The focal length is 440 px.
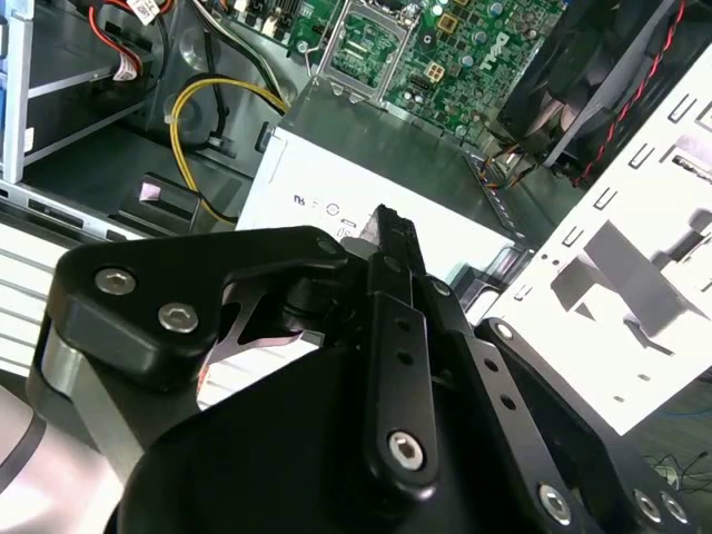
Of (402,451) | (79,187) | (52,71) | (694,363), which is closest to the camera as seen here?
(402,451)

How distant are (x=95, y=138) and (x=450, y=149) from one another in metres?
0.26

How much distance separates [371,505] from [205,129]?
1.136 ft

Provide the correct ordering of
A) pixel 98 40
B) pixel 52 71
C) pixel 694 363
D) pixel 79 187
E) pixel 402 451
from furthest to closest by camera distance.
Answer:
pixel 694 363 → pixel 98 40 → pixel 79 187 → pixel 52 71 → pixel 402 451

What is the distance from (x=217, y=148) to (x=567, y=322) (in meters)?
0.38

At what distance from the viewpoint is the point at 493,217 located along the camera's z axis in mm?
242

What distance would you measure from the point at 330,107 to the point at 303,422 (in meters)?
0.24

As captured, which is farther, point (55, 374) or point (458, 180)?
point (458, 180)

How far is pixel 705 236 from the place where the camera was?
0.38 m

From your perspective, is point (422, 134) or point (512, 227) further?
point (422, 134)

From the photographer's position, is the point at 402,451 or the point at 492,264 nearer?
the point at 402,451

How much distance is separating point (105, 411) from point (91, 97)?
253 mm

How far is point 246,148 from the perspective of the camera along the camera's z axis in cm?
35.9

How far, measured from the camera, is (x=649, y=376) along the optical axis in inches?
19.26

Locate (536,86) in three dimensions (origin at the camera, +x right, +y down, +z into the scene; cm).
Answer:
(10.8, -10.6, 25.9)

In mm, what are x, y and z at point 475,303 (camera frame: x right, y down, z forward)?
(64, 20, 234)

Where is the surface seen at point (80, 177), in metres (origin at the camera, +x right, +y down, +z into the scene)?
(-0.166, -0.053, 0.265)

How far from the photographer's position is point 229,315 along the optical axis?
9.8 centimetres

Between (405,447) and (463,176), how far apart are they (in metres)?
0.25

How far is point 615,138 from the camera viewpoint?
19.1 cm

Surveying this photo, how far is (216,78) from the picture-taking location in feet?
0.91

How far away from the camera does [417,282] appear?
12.5cm

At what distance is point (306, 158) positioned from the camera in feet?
0.68
